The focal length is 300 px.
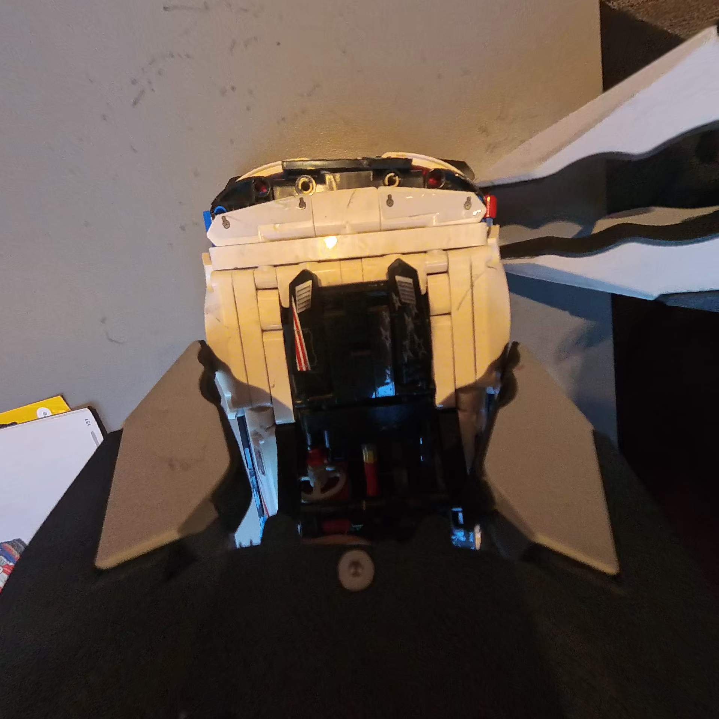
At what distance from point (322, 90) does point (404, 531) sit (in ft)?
0.632

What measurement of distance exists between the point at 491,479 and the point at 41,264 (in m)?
0.222

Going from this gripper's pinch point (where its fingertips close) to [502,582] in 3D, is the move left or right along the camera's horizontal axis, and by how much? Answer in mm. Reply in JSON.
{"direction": "right", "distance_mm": 23}

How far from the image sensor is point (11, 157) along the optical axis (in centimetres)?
14.1

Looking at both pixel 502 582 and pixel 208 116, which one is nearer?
pixel 502 582

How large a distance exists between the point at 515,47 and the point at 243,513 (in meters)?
0.212

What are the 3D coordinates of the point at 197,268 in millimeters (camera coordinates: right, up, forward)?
(-83, 47, 155)

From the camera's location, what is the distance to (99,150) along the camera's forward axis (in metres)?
0.141

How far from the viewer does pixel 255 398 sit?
122 millimetres

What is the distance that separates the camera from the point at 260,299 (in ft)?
0.374

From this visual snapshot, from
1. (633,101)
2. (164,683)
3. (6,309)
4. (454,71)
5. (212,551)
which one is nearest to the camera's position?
(164,683)

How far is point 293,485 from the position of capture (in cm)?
11.8

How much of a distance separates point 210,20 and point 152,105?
43 millimetres

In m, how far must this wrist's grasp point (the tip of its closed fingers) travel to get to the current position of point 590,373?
0.135

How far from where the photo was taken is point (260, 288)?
0.377 feet

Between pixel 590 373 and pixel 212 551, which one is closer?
pixel 212 551

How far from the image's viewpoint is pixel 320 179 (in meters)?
0.113

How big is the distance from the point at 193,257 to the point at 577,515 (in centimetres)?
17.9

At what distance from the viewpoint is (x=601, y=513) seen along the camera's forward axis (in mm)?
62

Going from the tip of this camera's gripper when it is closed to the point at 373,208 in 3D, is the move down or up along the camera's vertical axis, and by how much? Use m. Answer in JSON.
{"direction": "up", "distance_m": 0.039}

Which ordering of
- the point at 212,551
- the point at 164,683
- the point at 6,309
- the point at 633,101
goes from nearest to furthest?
the point at 164,683 → the point at 212,551 → the point at 633,101 → the point at 6,309

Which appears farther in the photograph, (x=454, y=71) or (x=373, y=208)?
(x=454, y=71)

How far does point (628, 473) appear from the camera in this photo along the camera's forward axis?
6.9cm

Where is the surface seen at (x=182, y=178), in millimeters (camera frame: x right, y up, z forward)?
(-85, 87, 145)

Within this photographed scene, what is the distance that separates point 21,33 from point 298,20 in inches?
4.70

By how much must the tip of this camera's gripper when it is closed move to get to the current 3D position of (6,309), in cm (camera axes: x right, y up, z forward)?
(-18.4, 1.1, 0.5)

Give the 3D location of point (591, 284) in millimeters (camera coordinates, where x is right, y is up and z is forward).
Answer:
(92, 30, 120)
